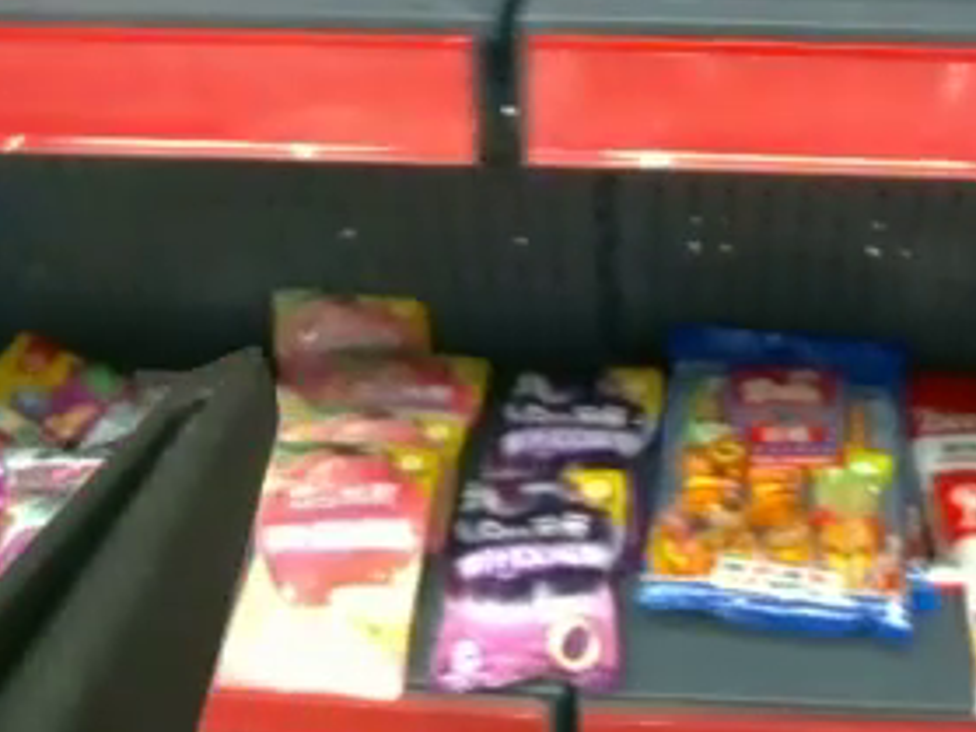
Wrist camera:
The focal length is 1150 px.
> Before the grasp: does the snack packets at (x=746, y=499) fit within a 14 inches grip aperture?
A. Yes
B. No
A. Yes
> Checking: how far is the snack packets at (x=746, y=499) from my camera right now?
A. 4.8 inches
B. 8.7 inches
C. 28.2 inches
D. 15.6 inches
C. 28.2 inches
